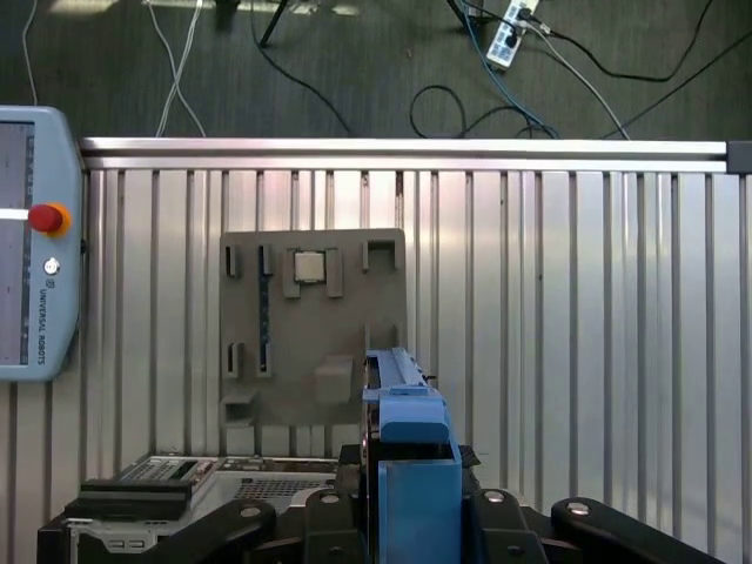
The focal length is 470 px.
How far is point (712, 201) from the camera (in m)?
0.537
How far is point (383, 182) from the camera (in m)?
0.535
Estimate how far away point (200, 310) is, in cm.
53.0
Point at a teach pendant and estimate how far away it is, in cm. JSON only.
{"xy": [35, 247], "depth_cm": 49.4}
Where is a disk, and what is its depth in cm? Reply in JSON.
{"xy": [411, 451], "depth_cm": 12.7}
